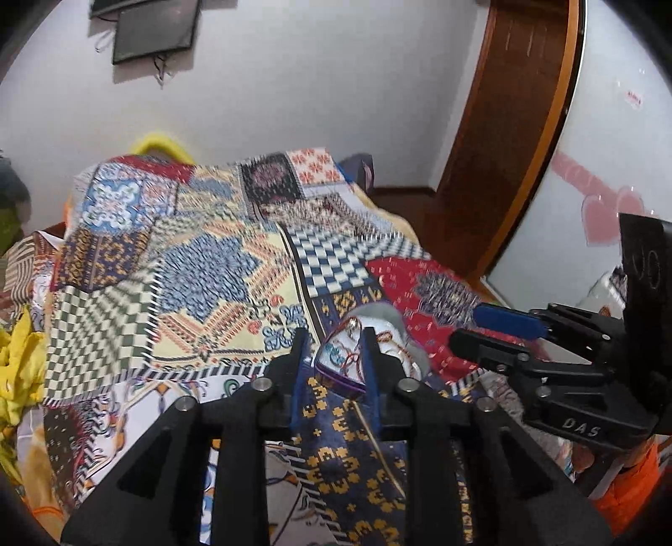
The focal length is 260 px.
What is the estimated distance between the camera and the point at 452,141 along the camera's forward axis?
175.6 cm

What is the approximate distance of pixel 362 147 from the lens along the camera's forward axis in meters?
1.55

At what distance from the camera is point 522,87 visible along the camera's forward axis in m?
1.05

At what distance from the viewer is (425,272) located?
355 millimetres

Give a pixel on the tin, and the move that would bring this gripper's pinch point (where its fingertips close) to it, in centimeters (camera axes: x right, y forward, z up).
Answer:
(341,373), offset (0.4, 6.9, -4.8)

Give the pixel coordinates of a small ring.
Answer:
(353, 323)

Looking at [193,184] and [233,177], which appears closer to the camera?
[193,184]

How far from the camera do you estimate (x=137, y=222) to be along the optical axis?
37.4 centimetres

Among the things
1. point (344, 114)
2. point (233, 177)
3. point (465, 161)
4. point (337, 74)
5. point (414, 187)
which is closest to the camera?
point (233, 177)

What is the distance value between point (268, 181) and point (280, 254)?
1.280 ft

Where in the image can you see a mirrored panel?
(610, 126)

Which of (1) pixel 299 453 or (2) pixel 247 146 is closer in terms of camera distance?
(1) pixel 299 453

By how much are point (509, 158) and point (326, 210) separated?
1574 mm

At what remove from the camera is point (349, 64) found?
43.35 inches

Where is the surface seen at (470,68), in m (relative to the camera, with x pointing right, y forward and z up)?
(1.027, 1.329, 1.560)

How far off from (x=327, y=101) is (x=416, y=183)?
3.650 feet

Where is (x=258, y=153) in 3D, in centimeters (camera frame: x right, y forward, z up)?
(-42.8, 126.1, 64.0)

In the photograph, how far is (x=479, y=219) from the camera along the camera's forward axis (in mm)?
1737

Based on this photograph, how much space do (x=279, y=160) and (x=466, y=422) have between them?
0.73m

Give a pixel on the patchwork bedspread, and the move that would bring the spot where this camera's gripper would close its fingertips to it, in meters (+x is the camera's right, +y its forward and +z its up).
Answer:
[189, 252], offset (-0.185, 0.156, 0.058)

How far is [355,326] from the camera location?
0.25m
